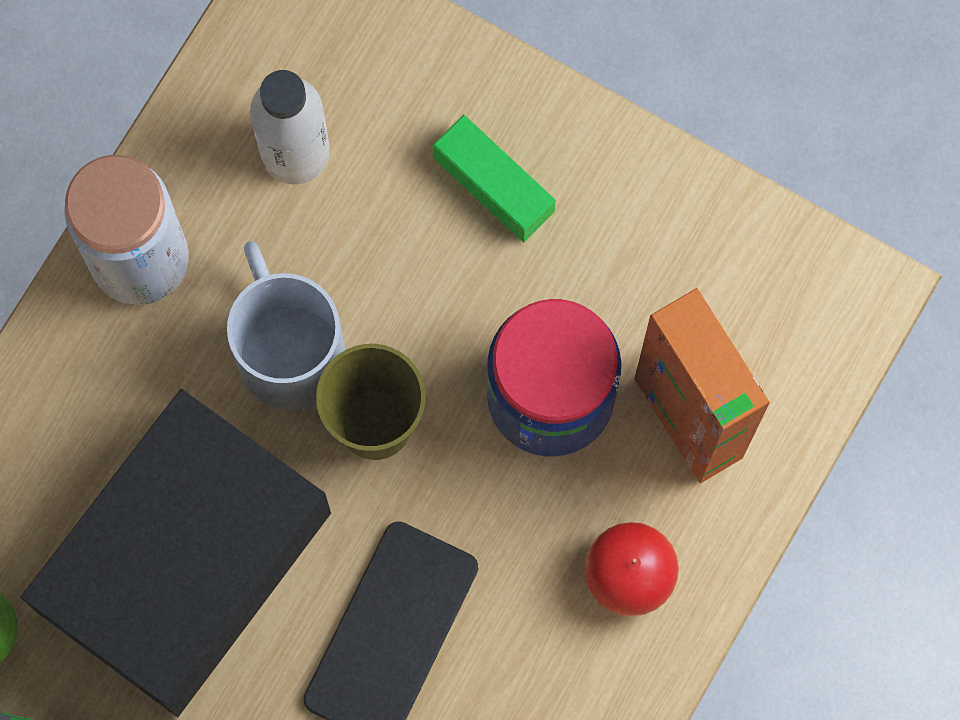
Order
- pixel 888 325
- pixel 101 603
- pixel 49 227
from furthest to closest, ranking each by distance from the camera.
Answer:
pixel 49 227
pixel 888 325
pixel 101 603

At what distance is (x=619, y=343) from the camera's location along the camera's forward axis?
2056mm

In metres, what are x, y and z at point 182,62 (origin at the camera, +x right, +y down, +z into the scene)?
(-0.212, -0.212, 2.100)

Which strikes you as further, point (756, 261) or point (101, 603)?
point (756, 261)

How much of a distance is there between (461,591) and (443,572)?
0.059 ft

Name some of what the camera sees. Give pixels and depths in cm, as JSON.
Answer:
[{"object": "bottle", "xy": [290, 128], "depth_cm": 197.3}, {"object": "cup", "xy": [371, 399], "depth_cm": 204.3}]

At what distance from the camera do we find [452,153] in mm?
2049

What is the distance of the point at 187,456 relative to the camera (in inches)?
76.87

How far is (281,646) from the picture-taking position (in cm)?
201.0

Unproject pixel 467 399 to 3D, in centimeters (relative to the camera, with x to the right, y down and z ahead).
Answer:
(-0.9, 2.7, 204.7)

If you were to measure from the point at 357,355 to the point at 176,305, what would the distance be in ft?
0.535

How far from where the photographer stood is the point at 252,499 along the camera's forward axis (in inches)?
76.63

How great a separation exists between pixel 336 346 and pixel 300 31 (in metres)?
0.270

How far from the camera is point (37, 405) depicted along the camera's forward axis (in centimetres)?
204.6

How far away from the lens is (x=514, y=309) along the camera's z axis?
6.763 feet

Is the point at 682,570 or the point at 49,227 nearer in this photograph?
the point at 682,570

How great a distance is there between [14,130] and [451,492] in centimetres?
115.4

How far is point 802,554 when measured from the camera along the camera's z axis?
9.660 ft
